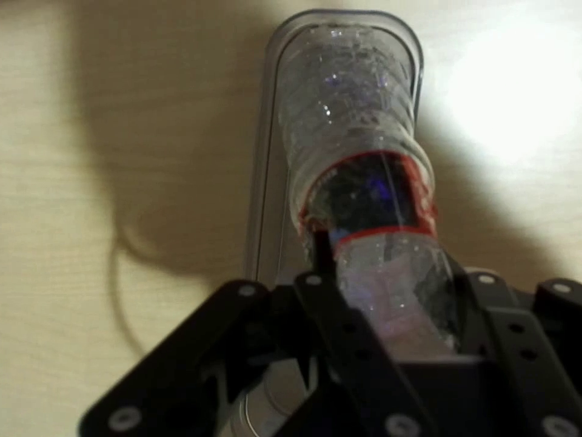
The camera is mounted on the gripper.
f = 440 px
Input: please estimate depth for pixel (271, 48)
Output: 11.1in.
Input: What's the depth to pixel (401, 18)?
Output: 10.4in.
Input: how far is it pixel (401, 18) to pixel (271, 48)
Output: 3.2in.
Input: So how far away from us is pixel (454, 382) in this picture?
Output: 3.6in.
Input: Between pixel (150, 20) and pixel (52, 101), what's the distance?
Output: 3.8in.
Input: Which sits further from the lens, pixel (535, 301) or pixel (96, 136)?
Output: Pixel (96, 136).
